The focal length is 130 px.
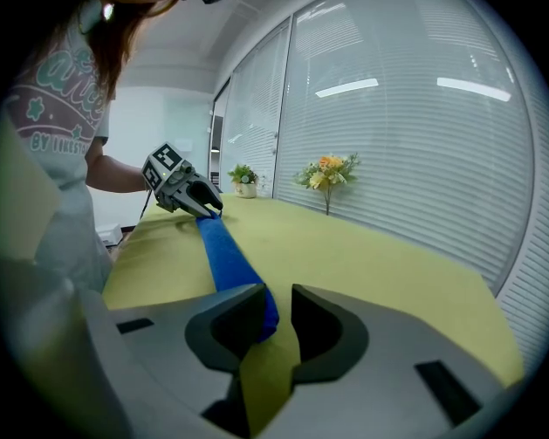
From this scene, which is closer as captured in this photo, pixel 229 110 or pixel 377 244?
pixel 377 244

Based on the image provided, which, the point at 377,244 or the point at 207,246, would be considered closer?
the point at 207,246

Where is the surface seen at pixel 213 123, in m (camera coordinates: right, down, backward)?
(-1.095, -1.707, -1.924)

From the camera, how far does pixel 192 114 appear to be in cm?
169.8

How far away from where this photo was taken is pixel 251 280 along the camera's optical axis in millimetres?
141

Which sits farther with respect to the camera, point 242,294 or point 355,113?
point 355,113

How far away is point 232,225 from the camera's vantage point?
317 millimetres

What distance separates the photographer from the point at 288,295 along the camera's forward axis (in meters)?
0.134

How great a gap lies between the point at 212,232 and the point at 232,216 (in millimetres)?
162

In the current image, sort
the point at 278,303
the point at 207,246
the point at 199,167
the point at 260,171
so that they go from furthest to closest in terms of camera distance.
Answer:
the point at 199,167, the point at 260,171, the point at 207,246, the point at 278,303

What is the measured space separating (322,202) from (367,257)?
1.171 feet

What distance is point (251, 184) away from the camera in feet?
2.270

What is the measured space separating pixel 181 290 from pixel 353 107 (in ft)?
2.243

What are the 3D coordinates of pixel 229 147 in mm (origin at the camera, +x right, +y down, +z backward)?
(-469, -760, -1246)

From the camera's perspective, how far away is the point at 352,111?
14.47 inches

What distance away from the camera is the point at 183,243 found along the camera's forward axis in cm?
20.8

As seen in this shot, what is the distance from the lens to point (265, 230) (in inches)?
12.04

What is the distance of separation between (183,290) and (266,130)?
3.000 ft

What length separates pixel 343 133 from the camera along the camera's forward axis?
418 millimetres

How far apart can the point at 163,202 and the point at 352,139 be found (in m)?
0.622

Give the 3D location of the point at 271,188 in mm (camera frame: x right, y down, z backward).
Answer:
(-21, -189, -778)

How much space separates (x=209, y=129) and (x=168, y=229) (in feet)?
8.267

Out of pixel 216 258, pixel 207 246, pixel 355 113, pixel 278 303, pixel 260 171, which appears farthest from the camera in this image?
pixel 260 171
